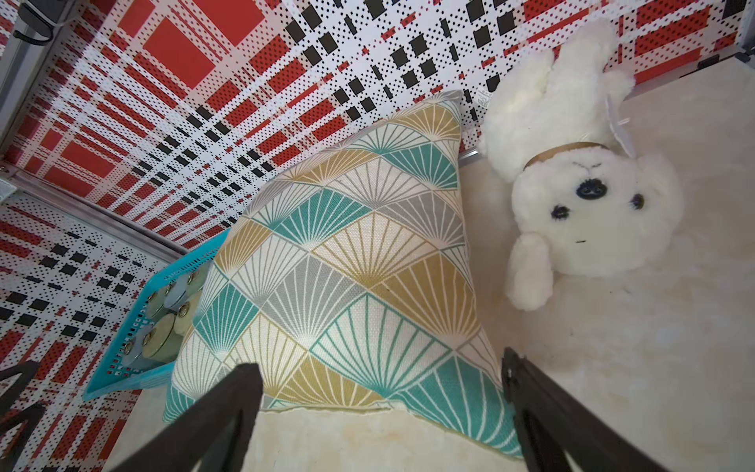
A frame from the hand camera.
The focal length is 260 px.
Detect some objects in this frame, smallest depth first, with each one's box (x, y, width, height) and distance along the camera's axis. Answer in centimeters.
white plush toy: [479, 20, 204, 290]; 22.3 cm
geometric patterned cushion: [164, 92, 357, 364]; 22.7 cm
round beige container: [173, 289, 29, 47]; 48.1 cm
round beige container: [142, 313, 41, 50]; 49.5 cm
blue plastic basket: [83, 230, 145, 171]; 54.3 cm

